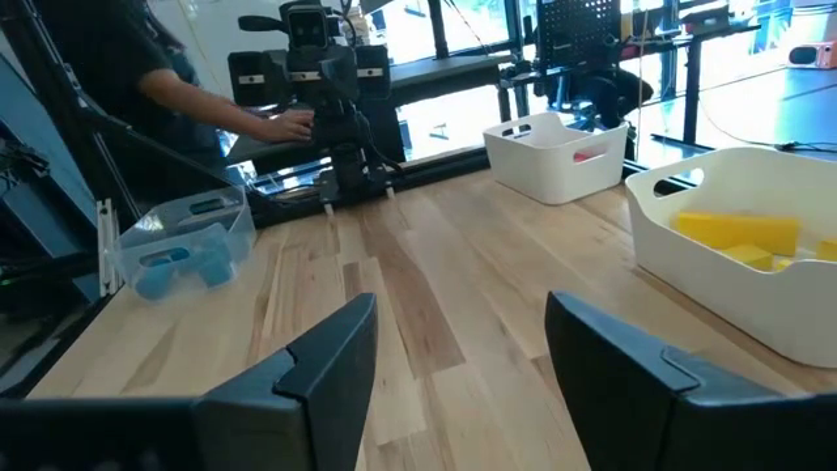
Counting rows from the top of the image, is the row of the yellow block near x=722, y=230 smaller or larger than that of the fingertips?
smaller
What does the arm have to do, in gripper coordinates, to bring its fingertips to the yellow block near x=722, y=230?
right: 26.0 cm, down: 7.5 cm, forward: 26.8 cm
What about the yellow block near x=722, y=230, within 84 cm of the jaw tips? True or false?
true
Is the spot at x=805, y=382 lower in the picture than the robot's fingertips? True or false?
true
